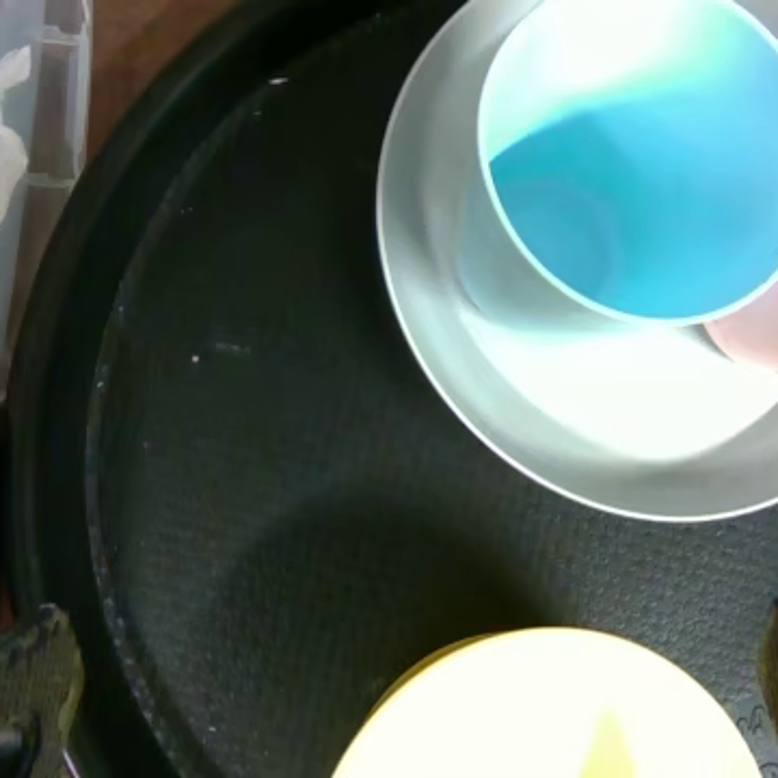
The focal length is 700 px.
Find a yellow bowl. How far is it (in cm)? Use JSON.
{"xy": [537, 703], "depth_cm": 17.5}
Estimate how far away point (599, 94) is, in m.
0.176
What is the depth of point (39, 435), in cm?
19.1
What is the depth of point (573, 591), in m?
0.227
